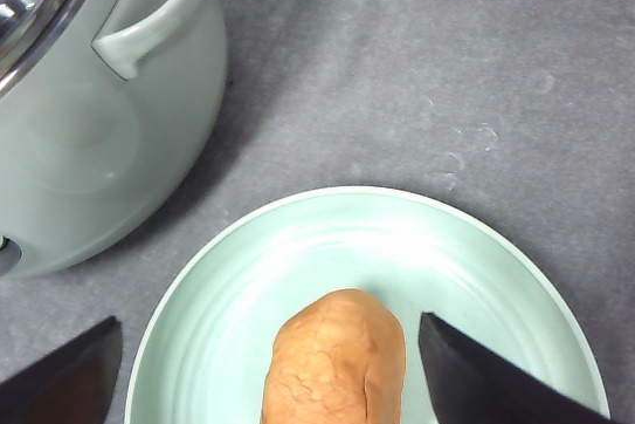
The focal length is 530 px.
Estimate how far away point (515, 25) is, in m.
0.30
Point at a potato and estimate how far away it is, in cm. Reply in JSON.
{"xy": [335, 380], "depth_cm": 19.6}
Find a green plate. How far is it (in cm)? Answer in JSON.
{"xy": [405, 247], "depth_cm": 25.7}
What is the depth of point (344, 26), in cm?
33.3
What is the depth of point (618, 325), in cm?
22.6
